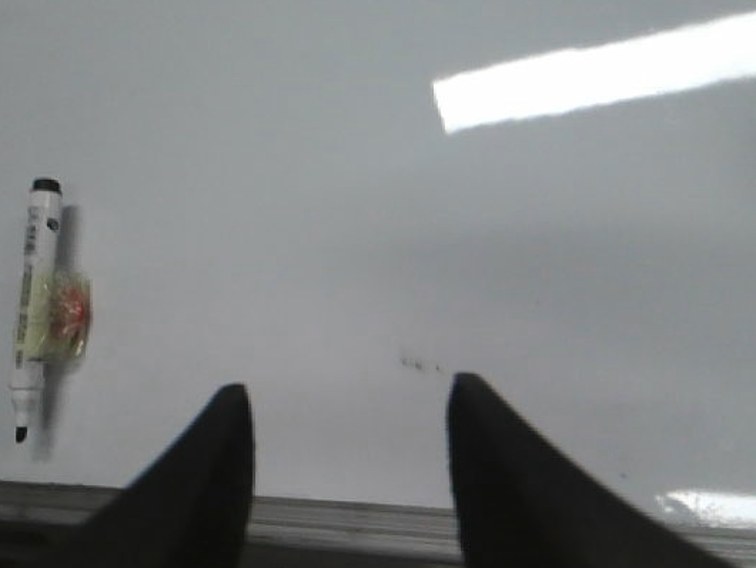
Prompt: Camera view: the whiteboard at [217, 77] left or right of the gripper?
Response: left

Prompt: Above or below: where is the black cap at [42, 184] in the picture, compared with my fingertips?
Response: above

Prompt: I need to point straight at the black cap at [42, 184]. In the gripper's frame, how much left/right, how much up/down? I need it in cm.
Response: left 15.8 centimeters and down 3.0 centimeters

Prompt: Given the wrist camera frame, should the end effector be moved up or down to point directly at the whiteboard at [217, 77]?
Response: up

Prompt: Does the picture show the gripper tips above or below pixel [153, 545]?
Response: above

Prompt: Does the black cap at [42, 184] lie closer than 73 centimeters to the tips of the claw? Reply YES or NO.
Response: YES

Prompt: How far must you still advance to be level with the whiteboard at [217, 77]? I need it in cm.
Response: 27.6 centimeters

